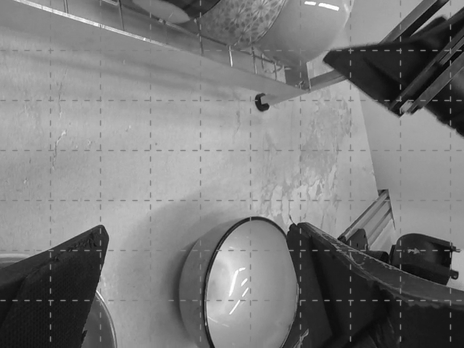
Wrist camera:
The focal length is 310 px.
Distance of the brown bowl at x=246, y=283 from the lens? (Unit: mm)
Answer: The brown bowl at x=246, y=283 is at a depth of 324 mm.
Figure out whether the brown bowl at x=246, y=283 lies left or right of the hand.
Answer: In the photo, the brown bowl at x=246, y=283 is found to the right of the gripper.
